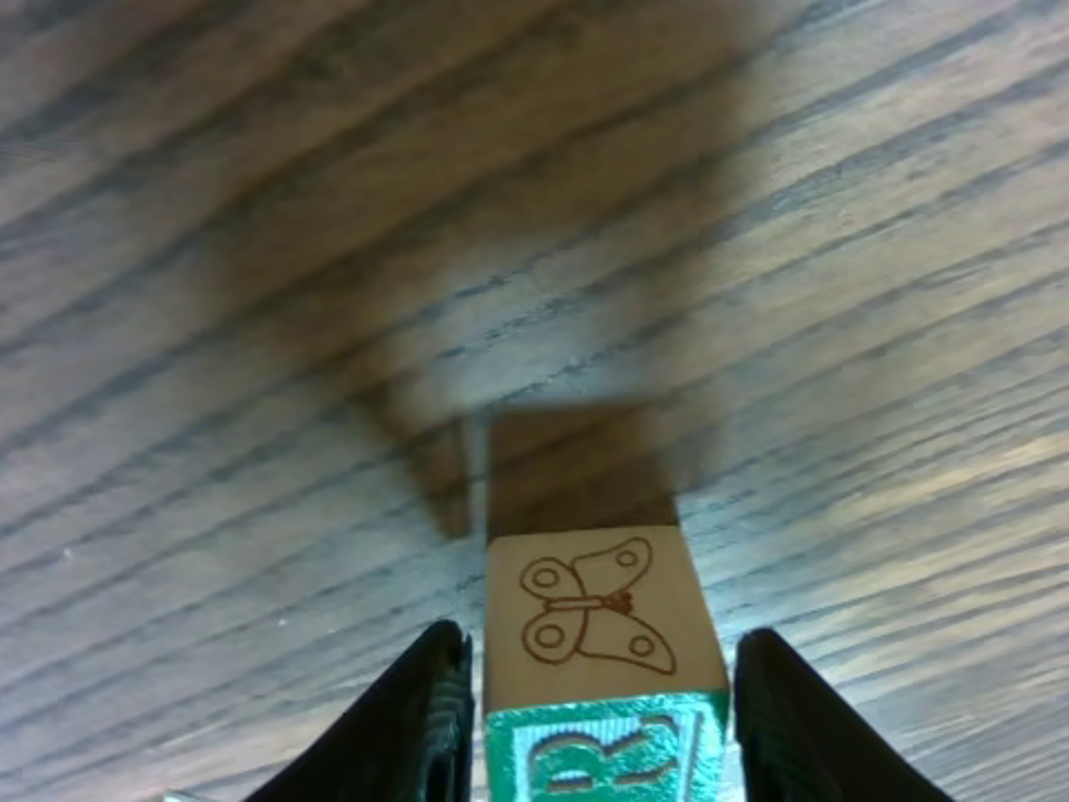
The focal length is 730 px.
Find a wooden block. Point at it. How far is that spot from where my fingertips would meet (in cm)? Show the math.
Where the fingertips would meet: at (620, 663), depth ≈ 9.5 cm
Wooden block: at (606, 671), depth ≈ 9.1 cm
Ahead = object depth - fingertip depth = 9.1 - 9.5 = -0.4 cm
Right of the fingertips ≈ -0.2 cm
Down from the fingertips ≈ 0.0 cm
Distance = √(ahead² + right² + down²) = √((-0.4)² + (-0.2)² + 0.0²) = 0.4 cm
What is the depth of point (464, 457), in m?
0.101
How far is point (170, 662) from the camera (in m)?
0.111
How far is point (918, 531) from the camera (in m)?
0.120
